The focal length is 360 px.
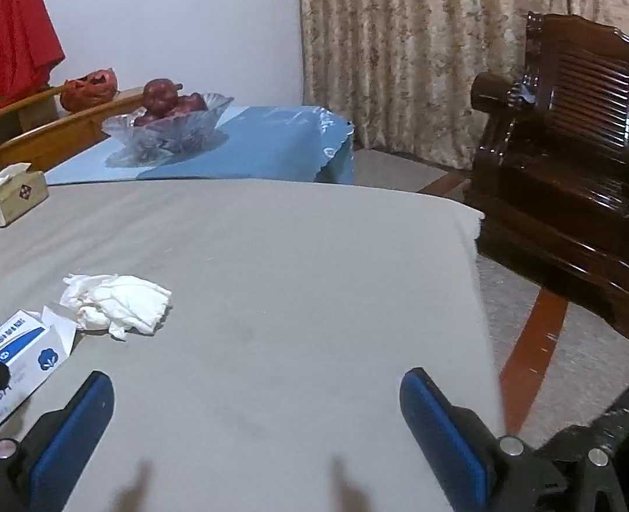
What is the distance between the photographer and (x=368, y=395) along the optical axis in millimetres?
207

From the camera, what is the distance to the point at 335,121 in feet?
3.096

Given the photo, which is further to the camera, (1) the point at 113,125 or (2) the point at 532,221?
(2) the point at 532,221

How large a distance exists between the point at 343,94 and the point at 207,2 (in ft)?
3.503

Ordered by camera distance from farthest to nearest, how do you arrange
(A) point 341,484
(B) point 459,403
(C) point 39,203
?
(C) point 39,203, (B) point 459,403, (A) point 341,484

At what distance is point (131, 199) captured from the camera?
1.515ft

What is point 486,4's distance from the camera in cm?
138.3

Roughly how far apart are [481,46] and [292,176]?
165.2 cm

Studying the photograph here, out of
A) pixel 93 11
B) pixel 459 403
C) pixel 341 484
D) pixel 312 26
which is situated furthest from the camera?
pixel 312 26

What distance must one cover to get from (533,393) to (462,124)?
1584mm

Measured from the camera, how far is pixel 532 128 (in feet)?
4.308

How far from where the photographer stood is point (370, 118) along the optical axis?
7.207ft

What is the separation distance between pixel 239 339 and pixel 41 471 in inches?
7.65

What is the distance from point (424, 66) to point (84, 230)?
202.0 cm

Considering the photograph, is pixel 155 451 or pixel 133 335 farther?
pixel 133 335

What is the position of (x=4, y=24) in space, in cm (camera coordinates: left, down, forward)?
(102.2, -84.9, 68.5)

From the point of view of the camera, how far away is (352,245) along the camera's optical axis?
346 millimetres

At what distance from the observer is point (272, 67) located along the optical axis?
213.8 cm

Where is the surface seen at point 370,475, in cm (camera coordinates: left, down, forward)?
(-3.4, 11.3, 16.1)

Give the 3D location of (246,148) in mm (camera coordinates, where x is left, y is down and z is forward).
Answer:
(121, -199, 632)

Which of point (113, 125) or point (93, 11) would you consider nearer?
point (113, 125)

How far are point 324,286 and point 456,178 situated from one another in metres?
1.804

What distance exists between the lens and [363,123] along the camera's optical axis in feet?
7.372
